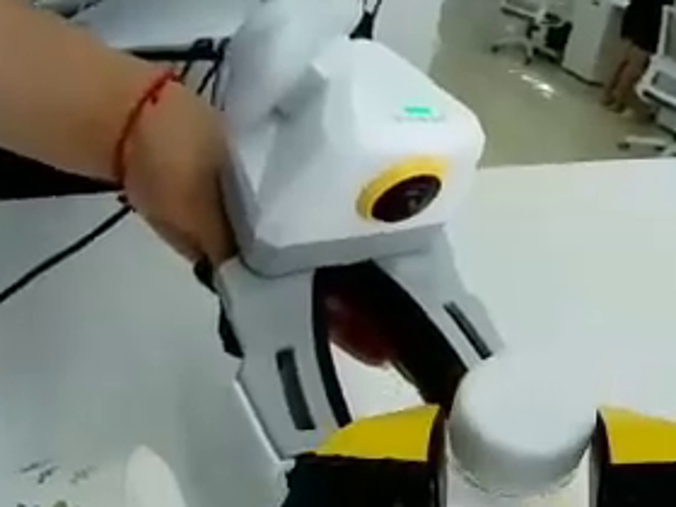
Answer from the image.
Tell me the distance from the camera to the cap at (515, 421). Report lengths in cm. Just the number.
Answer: 9.9
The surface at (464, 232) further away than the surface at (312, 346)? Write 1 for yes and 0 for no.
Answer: 1
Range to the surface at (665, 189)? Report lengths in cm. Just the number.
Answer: 57.0
